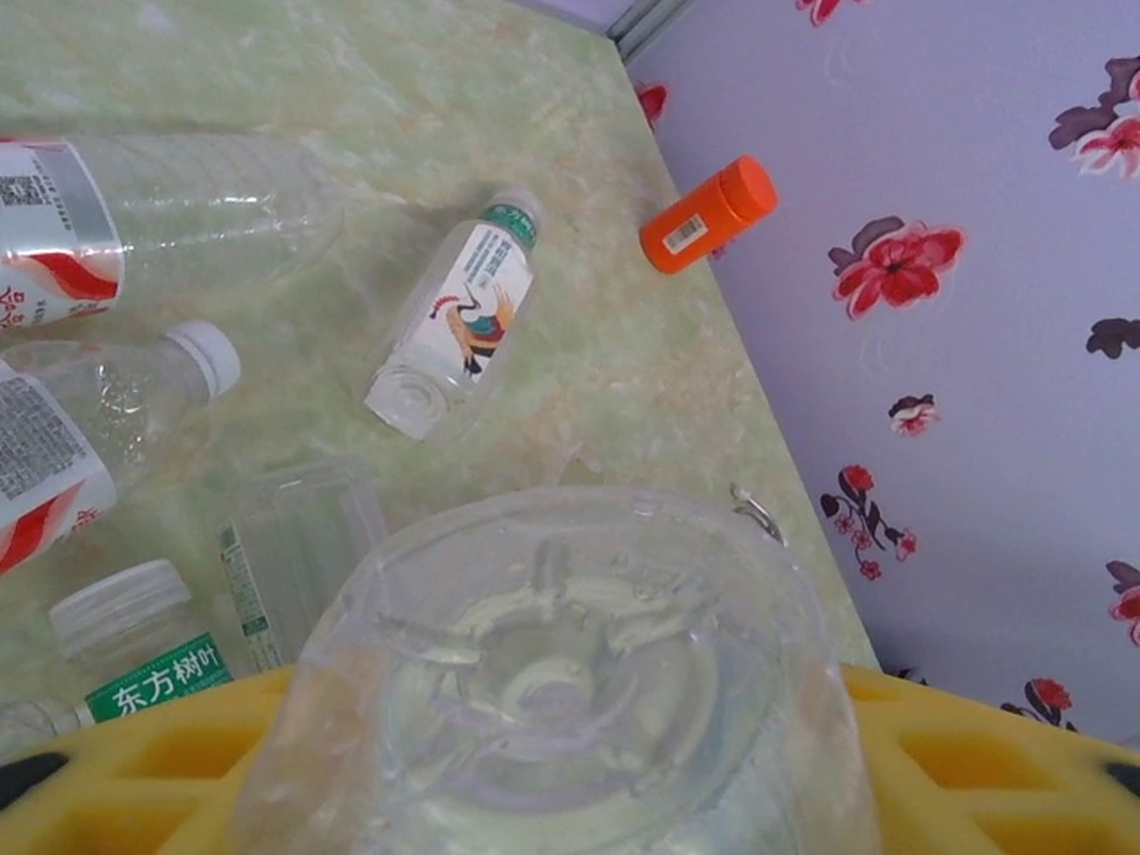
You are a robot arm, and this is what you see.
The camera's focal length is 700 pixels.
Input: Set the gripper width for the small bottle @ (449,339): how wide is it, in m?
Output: 0.053
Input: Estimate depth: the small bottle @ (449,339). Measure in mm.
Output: 337
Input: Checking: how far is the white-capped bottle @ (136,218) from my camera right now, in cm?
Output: 26.7
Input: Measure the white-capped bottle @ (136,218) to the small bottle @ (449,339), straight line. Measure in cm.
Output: 13.5
